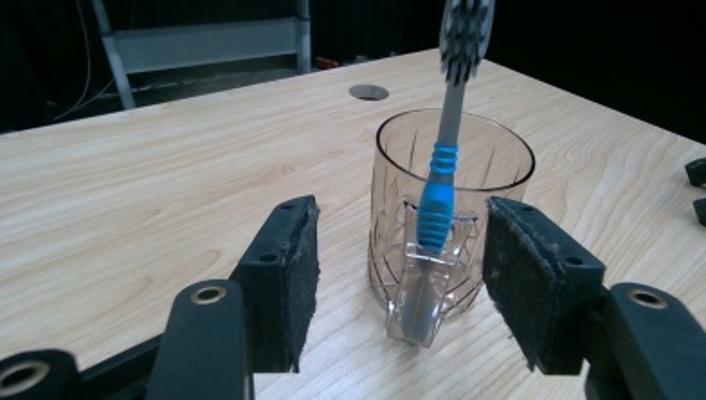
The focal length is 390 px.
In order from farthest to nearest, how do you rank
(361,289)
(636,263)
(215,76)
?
(215,76) → (636,263) → (361,289)

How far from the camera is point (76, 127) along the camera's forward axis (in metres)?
0.373

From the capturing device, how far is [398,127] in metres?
0.218

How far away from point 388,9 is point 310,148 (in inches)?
96.28

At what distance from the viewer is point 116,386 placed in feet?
0.202

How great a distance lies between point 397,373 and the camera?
0.202m

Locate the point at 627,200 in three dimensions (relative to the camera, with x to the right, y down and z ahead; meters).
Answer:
(0.245, 0.001, 0.338)

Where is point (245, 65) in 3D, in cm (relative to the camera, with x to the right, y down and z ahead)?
(-56.7, -71.1, 209.8)

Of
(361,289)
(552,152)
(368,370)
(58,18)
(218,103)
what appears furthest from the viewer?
(58,18)

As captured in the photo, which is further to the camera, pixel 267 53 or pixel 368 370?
pixel 267 53

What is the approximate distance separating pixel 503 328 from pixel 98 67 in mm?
2003

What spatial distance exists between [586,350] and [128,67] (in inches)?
67.68

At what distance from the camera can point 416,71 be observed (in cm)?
55.6

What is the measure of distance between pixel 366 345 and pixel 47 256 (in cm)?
20.6

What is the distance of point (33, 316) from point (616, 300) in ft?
0.883

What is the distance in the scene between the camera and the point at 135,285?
0.235 metres

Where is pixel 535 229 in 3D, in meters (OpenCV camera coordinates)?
(0.040, 0.007, 0.084)

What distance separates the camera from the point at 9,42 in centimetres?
119.2

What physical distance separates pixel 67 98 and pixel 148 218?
1.878m

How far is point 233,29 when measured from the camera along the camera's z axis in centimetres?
157.9

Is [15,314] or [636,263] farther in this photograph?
[636,263]

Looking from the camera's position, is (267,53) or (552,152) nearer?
(552,152)

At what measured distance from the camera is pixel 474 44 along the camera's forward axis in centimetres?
9.7
